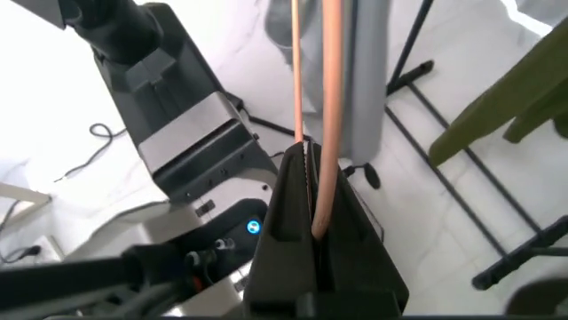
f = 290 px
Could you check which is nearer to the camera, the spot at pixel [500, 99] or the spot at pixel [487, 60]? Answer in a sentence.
Comparing the spot at pixel [500, 99] and the spot at pixel [487, 60], the smaller distance from the camera belongs to the spot at pixel [500, 99].
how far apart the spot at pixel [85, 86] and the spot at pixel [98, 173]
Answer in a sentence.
The real-world distance between the spot at pixel [85, 86] and the spot at pixel [98, 173] is approximately 42.2 centimeters.
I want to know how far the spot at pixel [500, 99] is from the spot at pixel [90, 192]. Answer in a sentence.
The spot at pixel [500, 99] and the spot at pixel [90, 192] are 131.6 centimeters apart.
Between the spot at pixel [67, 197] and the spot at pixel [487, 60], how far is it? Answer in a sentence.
The direct distance between the spot at pixel [487, 60] and the spot at pixel [67, 197] works out to 179.9 centimeters.
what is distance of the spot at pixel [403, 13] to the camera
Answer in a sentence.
From where the picture was taken, the spot at pixel [403, 13] is about 126.6 centimeters away.
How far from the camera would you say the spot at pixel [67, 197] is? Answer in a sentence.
From the viewpoint of this photo, the spot at pixel [67, 197] is 112.8 centimeters away.
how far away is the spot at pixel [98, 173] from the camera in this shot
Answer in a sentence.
The range from the camera to the spot at pixel [98, 173] is 113.3 centimeters.
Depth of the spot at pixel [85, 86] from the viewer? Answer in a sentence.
The depth of the spot at pixel [85, 86] is 125.3 centimeters.
